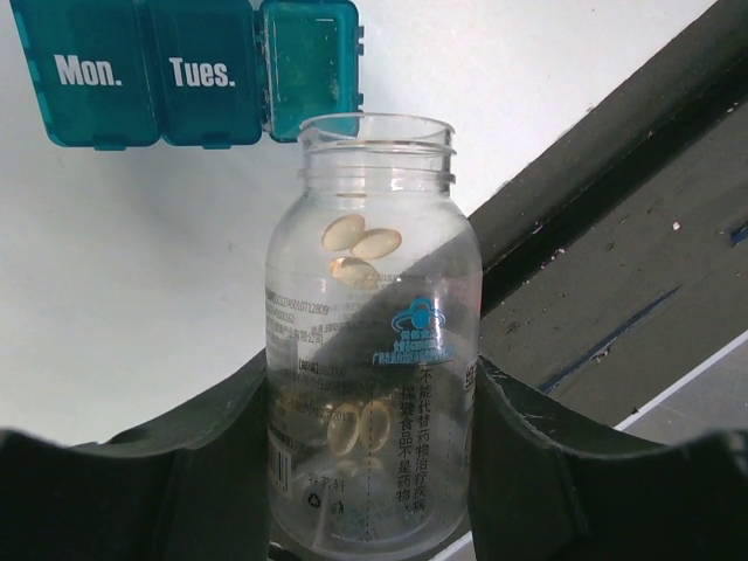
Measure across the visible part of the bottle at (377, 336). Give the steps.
Actual span ≈ 4.7 cm
Edges: (267, 336), (477, 336)
Span in the image = 477 - 267 = 210 px
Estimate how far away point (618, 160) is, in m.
0.193
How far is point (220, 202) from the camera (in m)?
0.162
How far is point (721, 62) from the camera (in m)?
0.179
